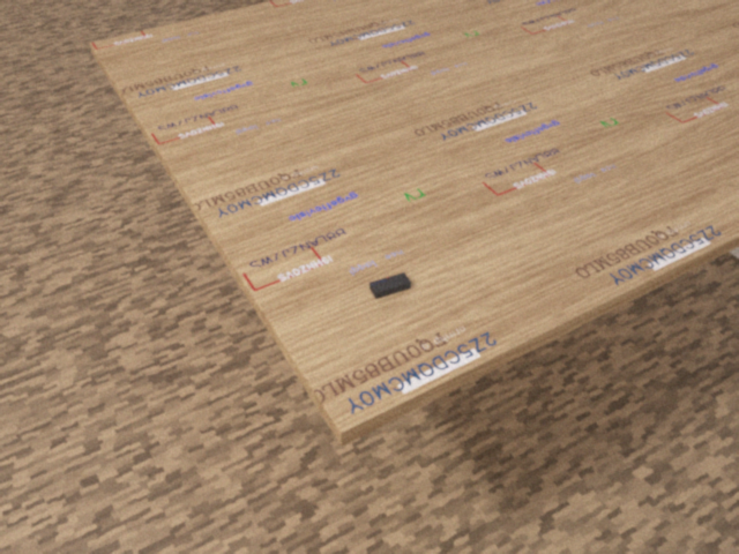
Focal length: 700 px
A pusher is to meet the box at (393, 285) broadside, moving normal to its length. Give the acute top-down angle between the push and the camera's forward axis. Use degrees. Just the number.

23

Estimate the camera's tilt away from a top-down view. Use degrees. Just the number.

46

